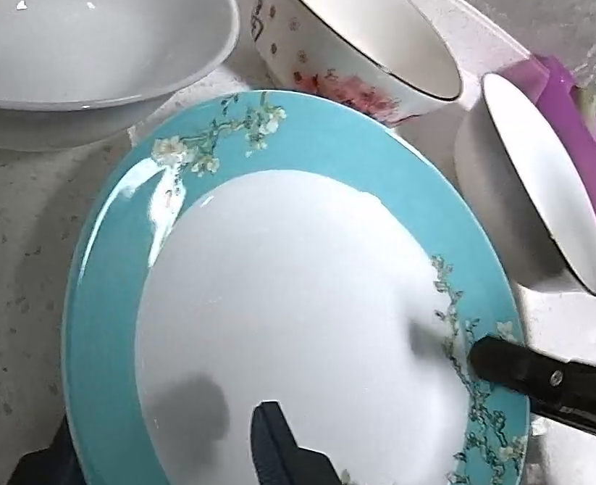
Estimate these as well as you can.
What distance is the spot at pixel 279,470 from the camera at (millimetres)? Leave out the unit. 91
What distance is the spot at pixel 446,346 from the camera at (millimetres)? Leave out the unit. 227
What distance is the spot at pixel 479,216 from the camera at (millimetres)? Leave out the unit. 288
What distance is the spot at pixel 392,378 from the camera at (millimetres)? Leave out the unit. 200
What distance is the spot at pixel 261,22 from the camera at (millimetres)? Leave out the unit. 215
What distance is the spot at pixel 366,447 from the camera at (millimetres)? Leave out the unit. 176
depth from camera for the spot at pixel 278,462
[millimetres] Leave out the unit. 93
